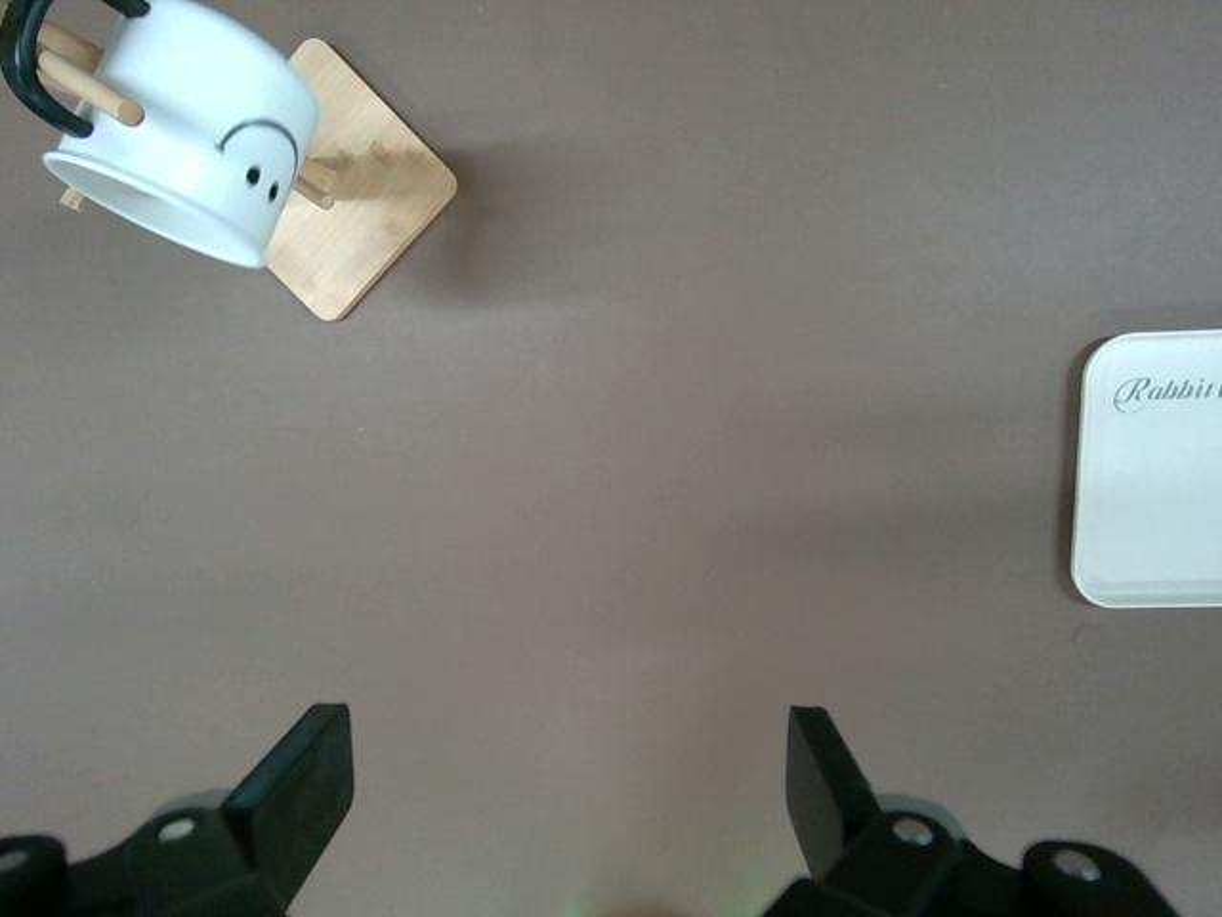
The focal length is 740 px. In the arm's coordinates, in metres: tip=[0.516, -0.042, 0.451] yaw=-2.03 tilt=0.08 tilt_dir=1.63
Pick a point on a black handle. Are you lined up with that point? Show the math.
Black handle: pixel (62, 119)
Spot straight below the gripper: (645, 470)
Error right in the image ≈ -0.217 m
Error up in the image ≈ 0.187 m
Image right, in the arm's axes = (cos(yaw), sin(yaw)) = (cos(-2.03), sin(-2.03)) = (-0.443, -0.896)
Image up, in the arm's axes = (-sin(yaw), cos(yaw)) = (0.896, -0.443)
Move = error right × image right + error up × image up = -0.217 × (-0.443, -0.896) + 0.187 × (0.896, -0.443) = (0.264, 0.112) m
Goal = tip + move = (0.516, -0.042) + (0.264, 0.112) = (0.780, 0.070) m
Distance to move = √(0.264² + 0.112²) = 0.287 m
Lined up (within 0.02 m)? 0.287 ≥ 0.02, so no
